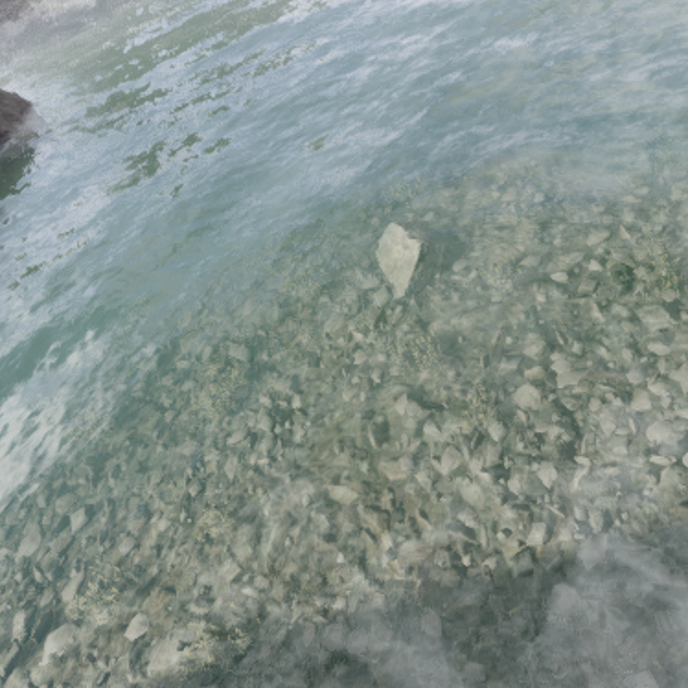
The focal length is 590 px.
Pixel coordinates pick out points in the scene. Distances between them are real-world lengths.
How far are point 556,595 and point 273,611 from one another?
5.85ft

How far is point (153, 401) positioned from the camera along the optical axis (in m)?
6.05

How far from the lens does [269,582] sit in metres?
4.20

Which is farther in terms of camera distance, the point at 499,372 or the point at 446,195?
the point at 446,195

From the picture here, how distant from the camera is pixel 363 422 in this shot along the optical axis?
461 cm

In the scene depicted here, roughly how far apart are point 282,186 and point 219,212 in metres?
0.91

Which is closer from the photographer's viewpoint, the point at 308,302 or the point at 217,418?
the point at 217,418

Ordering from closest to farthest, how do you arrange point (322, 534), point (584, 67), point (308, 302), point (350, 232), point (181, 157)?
point (322, 534) → point (308, 302) → point (350, 232) → point (584, 67) → point (181, 157)

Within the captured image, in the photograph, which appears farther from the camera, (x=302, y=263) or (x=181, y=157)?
(x=181, y=157)

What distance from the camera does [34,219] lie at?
31.8 ft

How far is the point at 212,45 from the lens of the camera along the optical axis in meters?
14.1

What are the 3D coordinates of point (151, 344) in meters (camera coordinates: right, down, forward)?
(-1.98, -0.05, 6.65)

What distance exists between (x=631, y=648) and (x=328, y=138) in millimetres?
7005

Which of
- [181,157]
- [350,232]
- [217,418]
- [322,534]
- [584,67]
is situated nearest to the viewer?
[322,534]

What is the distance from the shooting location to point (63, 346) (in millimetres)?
7560

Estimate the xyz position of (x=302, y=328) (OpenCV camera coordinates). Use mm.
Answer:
(-350, -184, 5614)

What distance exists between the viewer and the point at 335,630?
3.76 metres

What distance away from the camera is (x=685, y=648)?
280 centimetres

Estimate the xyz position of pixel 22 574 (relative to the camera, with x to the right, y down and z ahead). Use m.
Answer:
(-2.52, 1.78, 5.51)

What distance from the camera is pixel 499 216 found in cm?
535

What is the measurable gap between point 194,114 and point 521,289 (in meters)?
8.89

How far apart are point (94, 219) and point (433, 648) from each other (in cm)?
863

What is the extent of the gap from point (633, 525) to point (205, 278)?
522 centimetres
